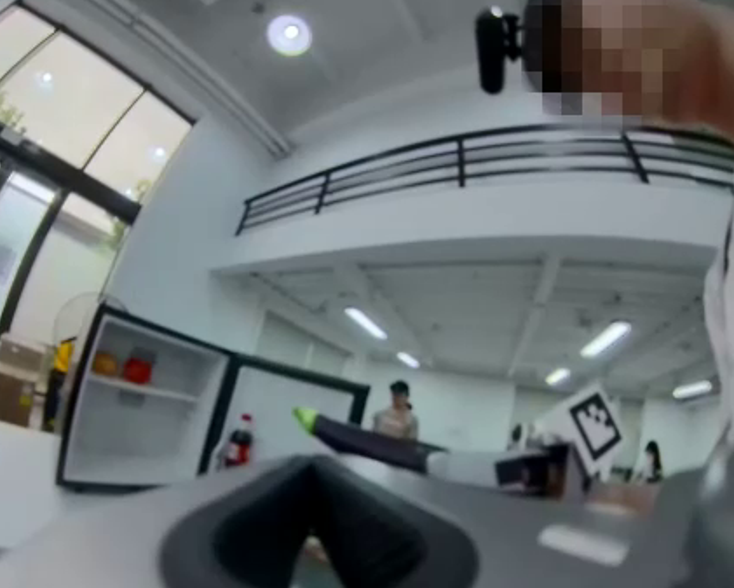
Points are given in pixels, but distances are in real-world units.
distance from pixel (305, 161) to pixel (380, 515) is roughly 423cm
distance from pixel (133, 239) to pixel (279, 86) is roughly 347cm
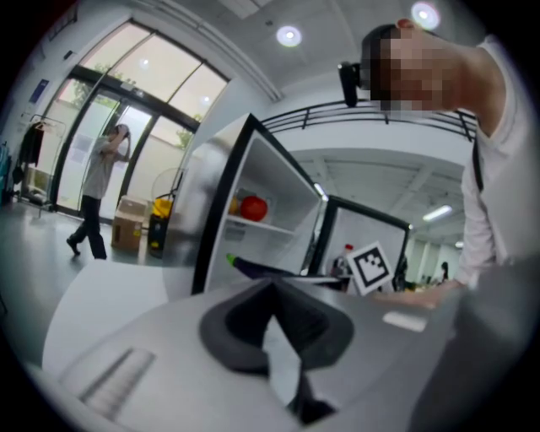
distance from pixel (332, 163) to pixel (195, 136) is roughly 293cm
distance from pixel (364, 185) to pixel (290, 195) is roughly 312cm
